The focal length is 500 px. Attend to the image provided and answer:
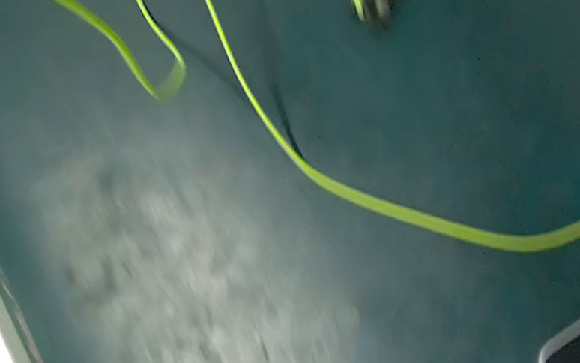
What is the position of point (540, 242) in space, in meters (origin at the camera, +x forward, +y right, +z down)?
(0.256, 0.138, 0.032)

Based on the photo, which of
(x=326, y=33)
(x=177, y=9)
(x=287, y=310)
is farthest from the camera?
(x=177, y=9)

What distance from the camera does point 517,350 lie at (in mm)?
252

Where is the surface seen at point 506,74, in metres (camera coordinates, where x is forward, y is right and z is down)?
(0.275, 0.128, -0.059)

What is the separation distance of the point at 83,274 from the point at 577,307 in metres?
0.270

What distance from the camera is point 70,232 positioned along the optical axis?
324 mm

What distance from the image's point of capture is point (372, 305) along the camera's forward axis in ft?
0.902

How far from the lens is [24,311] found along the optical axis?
323mm

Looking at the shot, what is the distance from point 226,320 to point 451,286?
0.401 feet

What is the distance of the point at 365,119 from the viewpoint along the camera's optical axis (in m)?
0.292

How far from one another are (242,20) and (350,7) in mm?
67

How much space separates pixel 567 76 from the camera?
266 mm

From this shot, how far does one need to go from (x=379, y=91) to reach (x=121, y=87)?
15.5 centimetres

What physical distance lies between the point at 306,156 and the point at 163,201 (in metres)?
0.083

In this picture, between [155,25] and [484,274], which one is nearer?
[484,274]

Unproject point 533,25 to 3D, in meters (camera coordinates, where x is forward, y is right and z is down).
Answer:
(0.275, 0.147, -0.088)

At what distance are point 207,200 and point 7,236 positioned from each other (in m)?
0.112

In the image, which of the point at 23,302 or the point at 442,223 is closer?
the point at 442,223

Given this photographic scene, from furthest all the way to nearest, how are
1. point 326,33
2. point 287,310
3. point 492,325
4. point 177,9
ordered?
point 177,9
point 326,33
point 287,310
point 492,325

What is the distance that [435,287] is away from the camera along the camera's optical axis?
0.878 ft

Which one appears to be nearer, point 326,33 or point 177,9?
point 326,33

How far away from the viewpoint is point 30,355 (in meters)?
0.320

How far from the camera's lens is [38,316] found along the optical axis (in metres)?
0.321
